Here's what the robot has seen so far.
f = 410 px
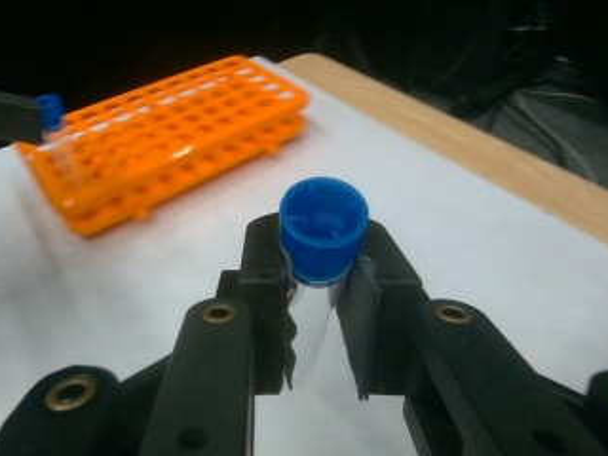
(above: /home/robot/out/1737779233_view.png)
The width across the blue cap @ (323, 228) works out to 1.6 centimeters.
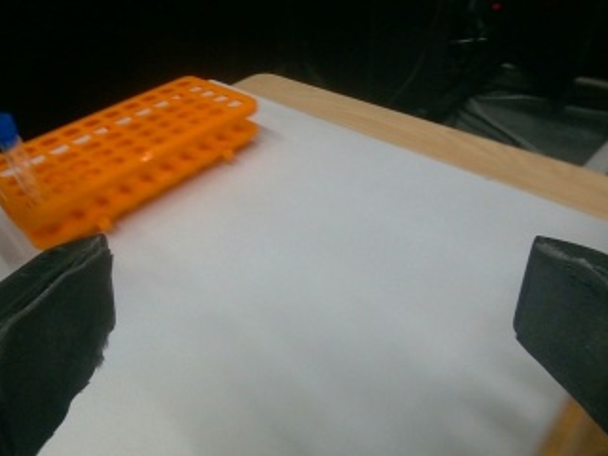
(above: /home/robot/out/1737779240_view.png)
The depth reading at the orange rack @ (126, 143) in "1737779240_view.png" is 37.9 centimeters.
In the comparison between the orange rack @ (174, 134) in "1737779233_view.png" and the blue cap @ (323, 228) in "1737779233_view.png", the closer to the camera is the blue cap.
